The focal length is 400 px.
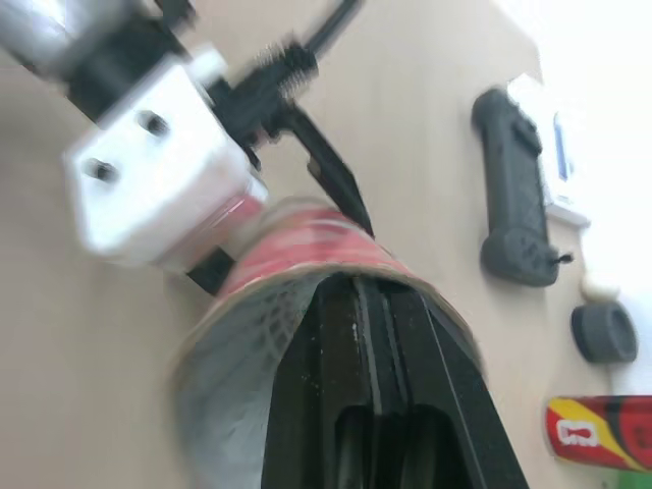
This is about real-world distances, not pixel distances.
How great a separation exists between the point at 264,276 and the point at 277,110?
0.06 meters

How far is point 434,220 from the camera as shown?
1.146 feet

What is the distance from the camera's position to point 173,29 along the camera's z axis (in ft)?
0.50

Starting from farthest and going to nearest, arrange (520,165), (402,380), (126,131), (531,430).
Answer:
(520,165), (531,430), (126,131), (402,380)

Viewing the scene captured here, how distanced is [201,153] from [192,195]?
0.037ft

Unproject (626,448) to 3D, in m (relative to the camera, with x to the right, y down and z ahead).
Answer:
(0.230, 0.154, 0.303)

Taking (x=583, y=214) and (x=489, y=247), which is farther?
(x=583, y=214)

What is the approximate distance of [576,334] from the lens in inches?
16.75

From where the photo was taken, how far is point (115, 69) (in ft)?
0.45

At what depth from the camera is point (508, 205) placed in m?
0.38

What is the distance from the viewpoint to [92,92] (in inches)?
5.44

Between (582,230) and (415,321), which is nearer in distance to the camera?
(415,321)

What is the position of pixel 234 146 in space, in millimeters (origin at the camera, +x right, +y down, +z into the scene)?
(-25, -28, 108)

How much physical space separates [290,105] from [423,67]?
334 millimetres

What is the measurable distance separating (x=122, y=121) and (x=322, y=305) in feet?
0.29

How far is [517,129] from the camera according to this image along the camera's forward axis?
42.7 centimetres

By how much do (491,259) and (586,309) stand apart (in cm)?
16.1

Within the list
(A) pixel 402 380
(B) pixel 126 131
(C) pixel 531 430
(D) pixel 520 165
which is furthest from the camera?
(D) pixel 520 165

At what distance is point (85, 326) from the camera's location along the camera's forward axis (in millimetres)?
180

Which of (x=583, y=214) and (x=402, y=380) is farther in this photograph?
(x=583, y=214)

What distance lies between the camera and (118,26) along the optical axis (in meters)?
0.14

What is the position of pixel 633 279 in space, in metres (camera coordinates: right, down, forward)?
(0.346, 0.035, 0.445)

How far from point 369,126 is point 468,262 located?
0.489 ft
